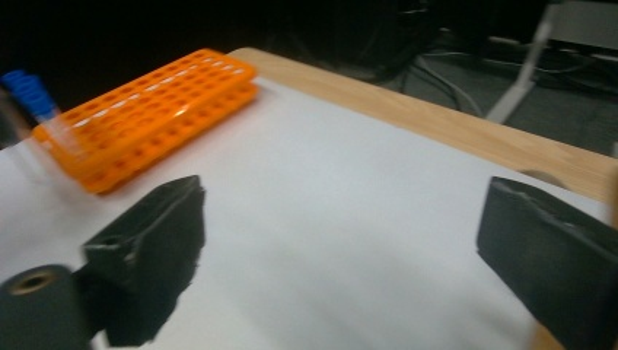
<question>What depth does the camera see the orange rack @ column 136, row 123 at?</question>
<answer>0.345 m</answer>
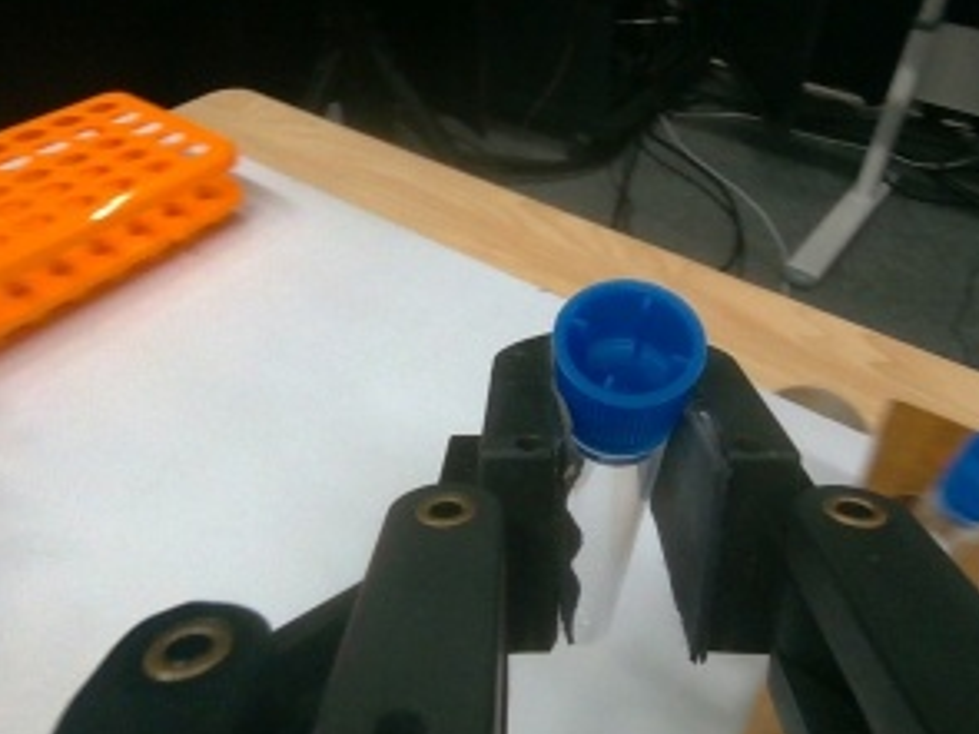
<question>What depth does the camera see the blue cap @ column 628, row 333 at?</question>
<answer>0.090 m</answer>
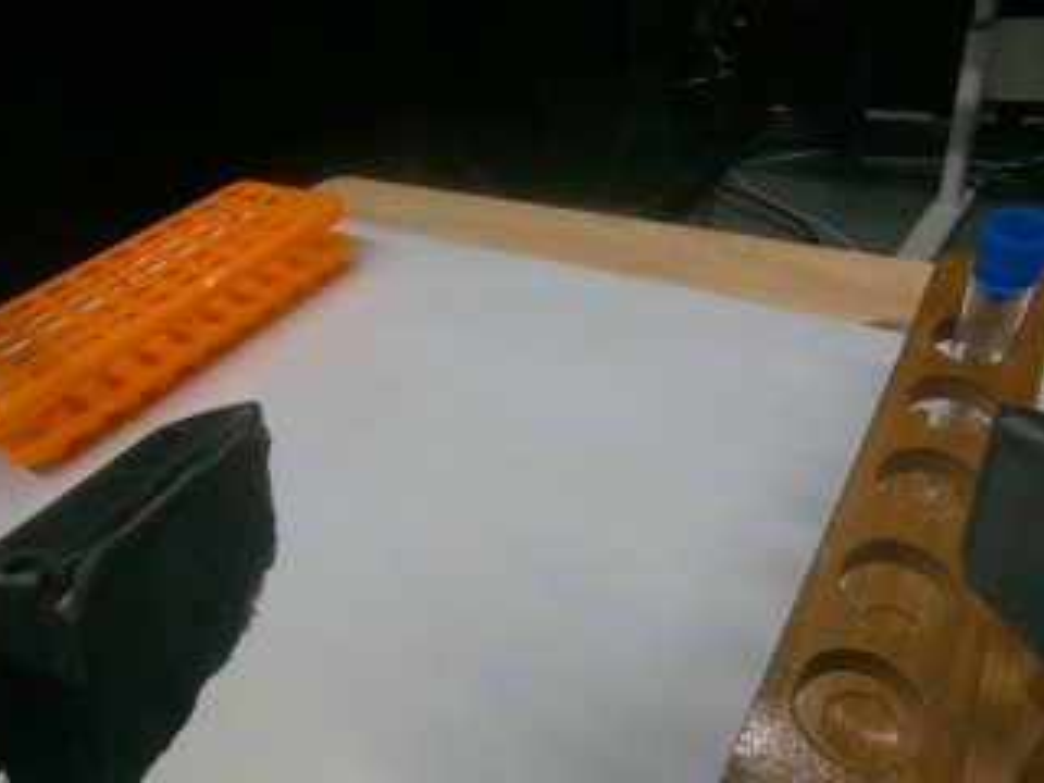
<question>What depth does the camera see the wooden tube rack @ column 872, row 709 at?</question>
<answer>0.130 m</answer>
